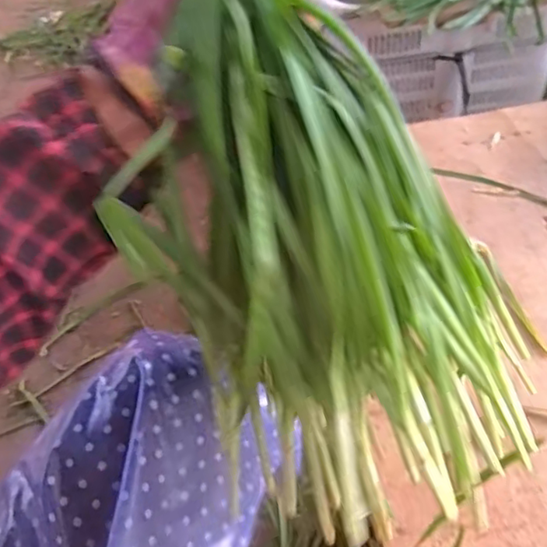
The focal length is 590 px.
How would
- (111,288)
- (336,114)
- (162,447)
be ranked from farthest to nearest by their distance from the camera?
(111,288), (162,447), (336,114)

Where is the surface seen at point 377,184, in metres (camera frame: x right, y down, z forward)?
(0.047, -0.041, 0.265)

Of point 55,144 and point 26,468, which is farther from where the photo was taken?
point 26,468

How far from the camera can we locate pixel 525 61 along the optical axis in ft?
3.52

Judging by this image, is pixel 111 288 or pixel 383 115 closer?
pixel 383 115

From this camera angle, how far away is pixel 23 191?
27.3cm

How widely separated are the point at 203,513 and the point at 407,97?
0.90 meters

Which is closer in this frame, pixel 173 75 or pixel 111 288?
pixel 173 75

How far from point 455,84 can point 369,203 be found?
3.099 ft

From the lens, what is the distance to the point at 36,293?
0.966ft

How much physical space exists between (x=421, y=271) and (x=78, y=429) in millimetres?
261

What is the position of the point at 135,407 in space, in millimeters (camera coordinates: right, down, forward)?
(-91, 86, 401)

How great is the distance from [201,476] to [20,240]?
22.1 centimetres

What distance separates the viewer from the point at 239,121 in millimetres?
251

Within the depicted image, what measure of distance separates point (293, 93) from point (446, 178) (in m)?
0.55

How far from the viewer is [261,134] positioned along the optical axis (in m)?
0.25

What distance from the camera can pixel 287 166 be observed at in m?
0.25

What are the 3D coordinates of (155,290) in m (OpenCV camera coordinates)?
(-0.205, 0.024, 1.033)

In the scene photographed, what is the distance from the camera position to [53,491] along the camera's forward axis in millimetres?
395

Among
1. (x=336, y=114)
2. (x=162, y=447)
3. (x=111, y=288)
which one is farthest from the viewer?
(x=111, y=288)

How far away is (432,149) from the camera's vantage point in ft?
2.72

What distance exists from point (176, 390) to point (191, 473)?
2.20 inches

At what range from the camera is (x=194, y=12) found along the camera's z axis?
0.25 metres
